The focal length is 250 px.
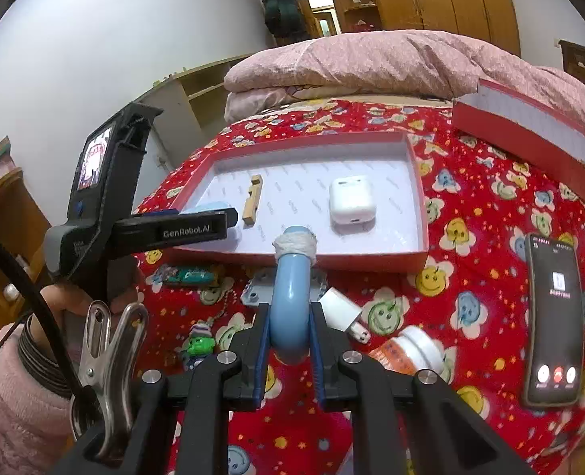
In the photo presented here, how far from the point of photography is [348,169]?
0.28 meters

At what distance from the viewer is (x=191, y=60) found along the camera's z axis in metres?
1.45

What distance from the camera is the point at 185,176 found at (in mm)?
422

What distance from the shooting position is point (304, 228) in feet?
0.46

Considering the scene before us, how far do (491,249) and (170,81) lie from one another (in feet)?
4.94

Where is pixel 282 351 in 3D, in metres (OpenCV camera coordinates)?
(-0.004, 0.052, 0.104)

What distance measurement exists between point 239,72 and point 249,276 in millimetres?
824

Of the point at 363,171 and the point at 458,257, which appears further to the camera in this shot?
the point at 363,171

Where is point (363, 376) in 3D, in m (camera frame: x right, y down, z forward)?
(0.022, 0.044, 0.067)

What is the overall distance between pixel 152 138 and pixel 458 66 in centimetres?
164.0

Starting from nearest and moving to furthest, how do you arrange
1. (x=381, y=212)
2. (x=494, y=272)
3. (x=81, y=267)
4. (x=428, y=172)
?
(x=81, y=267)
(x=494, y=272)
(x=381, y=212)
(x=428, y=172)

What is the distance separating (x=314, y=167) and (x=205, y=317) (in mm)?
215

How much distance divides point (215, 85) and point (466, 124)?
61.58 inches

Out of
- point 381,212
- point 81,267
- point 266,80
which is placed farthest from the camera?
point 266,80

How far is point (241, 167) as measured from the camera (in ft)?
1.15

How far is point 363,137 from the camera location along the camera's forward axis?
0.902ft

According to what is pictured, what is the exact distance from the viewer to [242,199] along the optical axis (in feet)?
0.98

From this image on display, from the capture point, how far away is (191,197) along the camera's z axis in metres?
0.32

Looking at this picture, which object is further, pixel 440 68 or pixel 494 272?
pixel 440 68

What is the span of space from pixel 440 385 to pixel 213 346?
0.17m

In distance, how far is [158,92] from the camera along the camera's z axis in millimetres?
1106

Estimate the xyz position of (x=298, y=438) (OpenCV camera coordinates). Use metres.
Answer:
(0.005, 0.138, 0.129)

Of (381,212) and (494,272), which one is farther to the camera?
(381,212)
